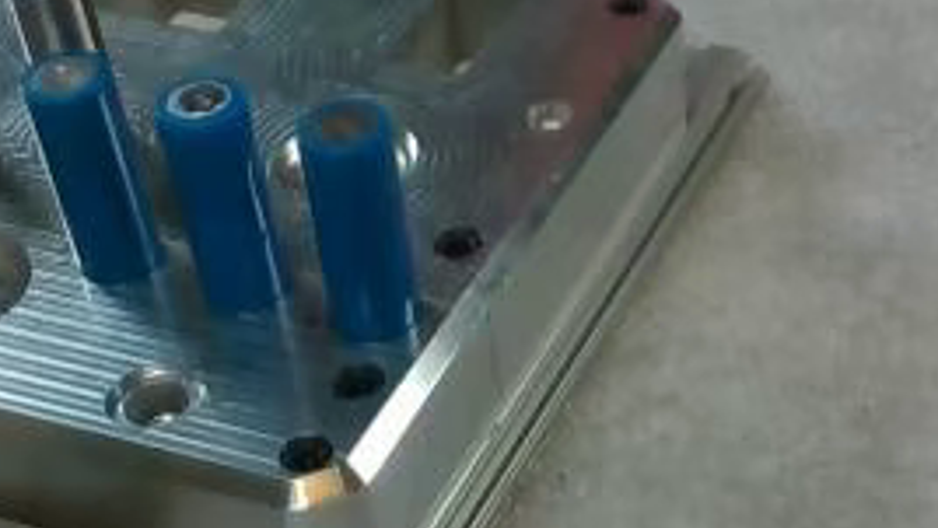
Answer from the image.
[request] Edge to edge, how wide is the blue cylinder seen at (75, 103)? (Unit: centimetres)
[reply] Roughly 1.7 cm
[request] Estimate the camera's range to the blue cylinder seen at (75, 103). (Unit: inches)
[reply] Roughly 16.3 in
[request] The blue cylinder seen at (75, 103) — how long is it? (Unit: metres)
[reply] Roughly 0.051 m
